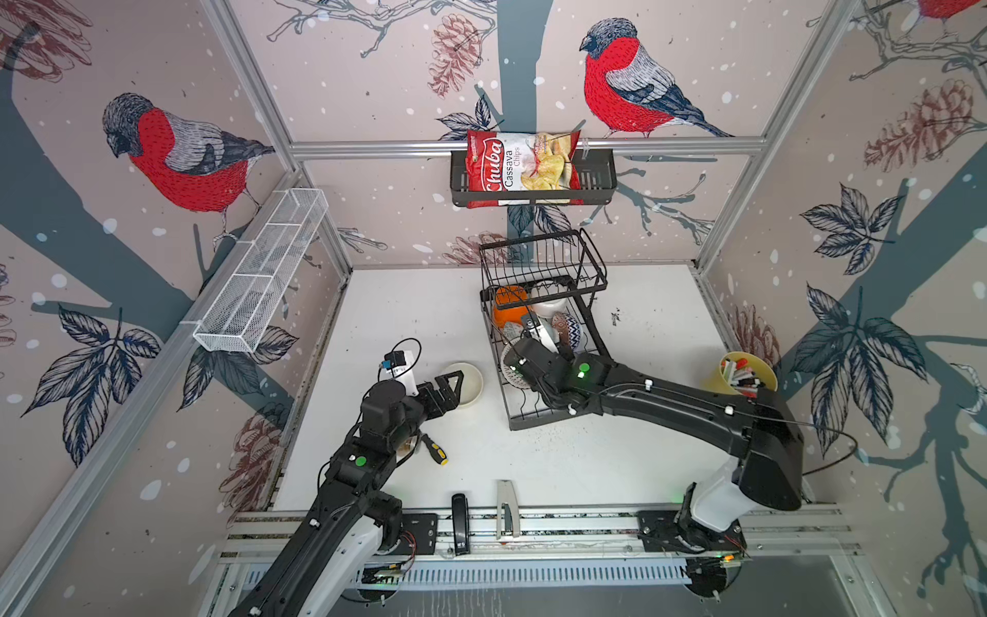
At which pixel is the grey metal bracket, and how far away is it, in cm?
(505, 491), 77.8 cm
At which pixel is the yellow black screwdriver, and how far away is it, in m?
(436, 452), 0.835 m
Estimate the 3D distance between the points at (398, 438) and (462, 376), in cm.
17.8
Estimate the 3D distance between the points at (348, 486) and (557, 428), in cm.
49.9
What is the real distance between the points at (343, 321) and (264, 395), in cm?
29.5
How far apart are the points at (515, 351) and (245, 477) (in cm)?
67.8
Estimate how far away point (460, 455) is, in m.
0.853
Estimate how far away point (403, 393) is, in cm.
60.1
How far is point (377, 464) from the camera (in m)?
0.561
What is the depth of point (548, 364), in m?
0.588
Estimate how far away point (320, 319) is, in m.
1.147
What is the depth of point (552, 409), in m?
0.614
